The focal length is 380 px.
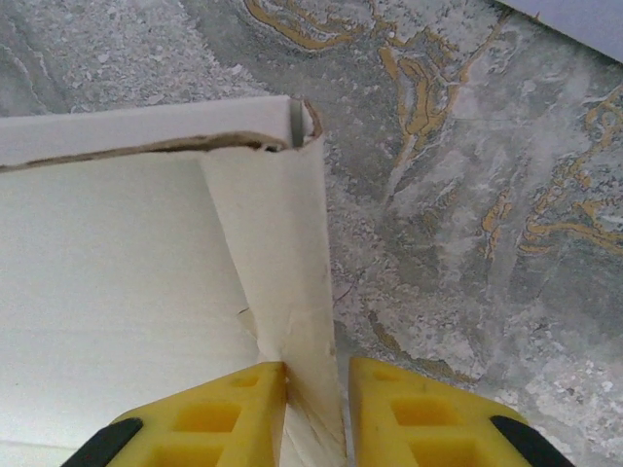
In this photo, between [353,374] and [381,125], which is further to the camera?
[381,125]

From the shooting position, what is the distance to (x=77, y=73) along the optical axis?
5.06 inches

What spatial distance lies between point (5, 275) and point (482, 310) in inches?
6.47

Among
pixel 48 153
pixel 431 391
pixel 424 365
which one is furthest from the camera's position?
pixel 424 365

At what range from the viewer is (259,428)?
0.206 feet

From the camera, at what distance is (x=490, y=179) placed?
112 mm

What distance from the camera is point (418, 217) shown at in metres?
0.117

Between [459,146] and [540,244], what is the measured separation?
1.49 inches

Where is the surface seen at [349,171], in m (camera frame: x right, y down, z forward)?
(0.012, -0.019, 0.118)

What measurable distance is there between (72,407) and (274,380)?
119 mm

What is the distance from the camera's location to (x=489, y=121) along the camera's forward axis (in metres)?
0.110

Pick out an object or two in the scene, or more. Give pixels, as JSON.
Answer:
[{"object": "box", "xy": [282, 243]}]

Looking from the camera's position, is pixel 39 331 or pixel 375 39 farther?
pixel 39 331

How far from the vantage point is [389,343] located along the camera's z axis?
0.124 m

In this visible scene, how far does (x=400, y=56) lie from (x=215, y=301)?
0.317 feet

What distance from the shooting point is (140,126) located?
0.102 meters

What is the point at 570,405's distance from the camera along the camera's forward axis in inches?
4.61

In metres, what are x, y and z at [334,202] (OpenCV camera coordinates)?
(0.007, -0.010, 0.121)
